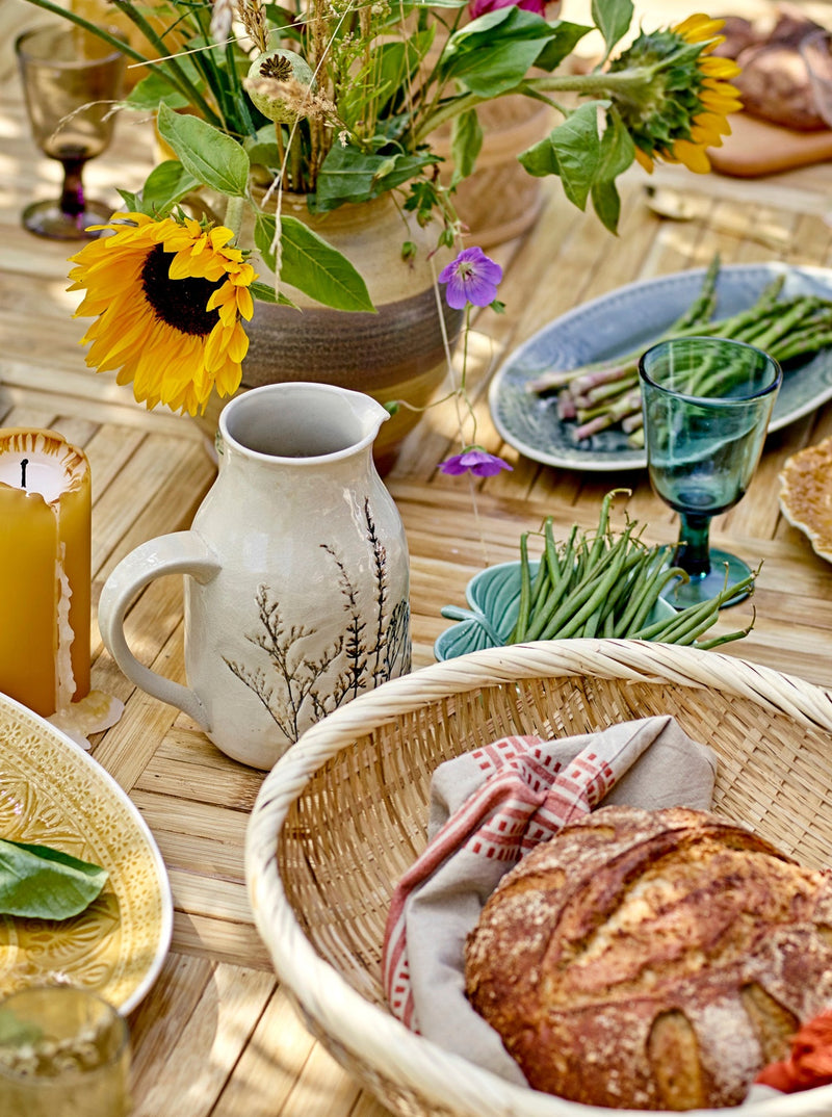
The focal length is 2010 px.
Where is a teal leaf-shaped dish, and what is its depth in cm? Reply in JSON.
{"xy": [494, 613], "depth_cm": 121.1}
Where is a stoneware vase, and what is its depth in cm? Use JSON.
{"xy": [281, 574], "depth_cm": 105.1}
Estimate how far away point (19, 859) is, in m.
0.986
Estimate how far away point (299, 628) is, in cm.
106.1
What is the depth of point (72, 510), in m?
1.105
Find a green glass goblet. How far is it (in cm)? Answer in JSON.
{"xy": [706, 444], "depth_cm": 121.0}
